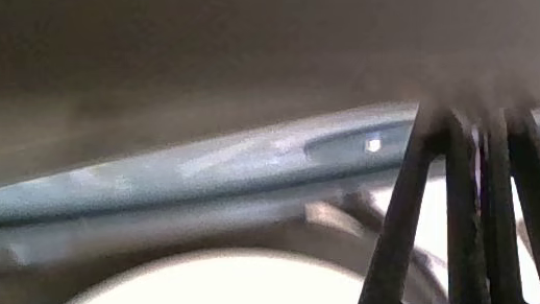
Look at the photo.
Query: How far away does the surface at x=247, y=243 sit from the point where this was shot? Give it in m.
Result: I'd estimate 0.314 m.
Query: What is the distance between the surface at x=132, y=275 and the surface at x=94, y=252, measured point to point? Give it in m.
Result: About 0.020 m apart.
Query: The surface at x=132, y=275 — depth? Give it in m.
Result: The camera is 0.298 m from the surface at x=132, y=275.
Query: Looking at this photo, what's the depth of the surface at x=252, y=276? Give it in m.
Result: The camera is 0.314 m from the surface at x=252, y=276.
